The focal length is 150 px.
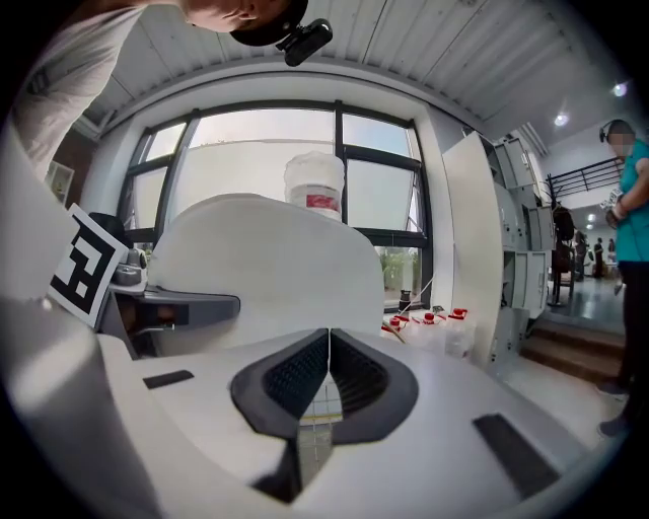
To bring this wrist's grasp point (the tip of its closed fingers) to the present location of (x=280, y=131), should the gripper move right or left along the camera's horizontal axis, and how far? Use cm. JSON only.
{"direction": "left", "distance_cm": 45.8}

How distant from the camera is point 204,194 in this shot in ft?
3.65

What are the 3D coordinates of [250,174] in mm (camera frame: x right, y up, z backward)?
(-681, 719, -1181)

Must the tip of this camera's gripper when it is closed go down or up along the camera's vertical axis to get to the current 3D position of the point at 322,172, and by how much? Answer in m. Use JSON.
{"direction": "up", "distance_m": 0.399}

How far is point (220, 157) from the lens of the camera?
112.7 cm

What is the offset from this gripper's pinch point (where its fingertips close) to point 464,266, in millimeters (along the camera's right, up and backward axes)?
(1036, -22, -824)

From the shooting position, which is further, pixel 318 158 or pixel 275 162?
pixel 275 162

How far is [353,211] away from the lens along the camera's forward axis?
131.5 centimetres

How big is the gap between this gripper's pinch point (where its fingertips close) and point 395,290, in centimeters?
147.4

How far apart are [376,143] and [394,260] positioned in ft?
4.03

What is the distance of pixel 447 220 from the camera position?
3.599ft

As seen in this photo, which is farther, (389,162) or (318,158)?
(389,162)

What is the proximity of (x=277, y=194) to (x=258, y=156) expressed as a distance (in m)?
0.43

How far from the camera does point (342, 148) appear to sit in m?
1.24

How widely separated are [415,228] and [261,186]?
1.51m

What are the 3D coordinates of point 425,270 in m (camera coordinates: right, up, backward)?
(0.920, -0.133, -1.310)

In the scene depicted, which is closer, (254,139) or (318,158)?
(318,158)

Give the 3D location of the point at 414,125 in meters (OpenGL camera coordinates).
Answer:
(1.002, 1.527, -1.322)

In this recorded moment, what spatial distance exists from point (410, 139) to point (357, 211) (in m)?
1.19

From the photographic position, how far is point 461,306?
3.027 feet

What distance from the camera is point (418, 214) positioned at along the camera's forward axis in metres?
1.38

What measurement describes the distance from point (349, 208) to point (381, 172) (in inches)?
20.30

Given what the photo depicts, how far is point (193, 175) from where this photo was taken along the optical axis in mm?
1088

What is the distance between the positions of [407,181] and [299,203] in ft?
4.40

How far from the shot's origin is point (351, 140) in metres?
1.31
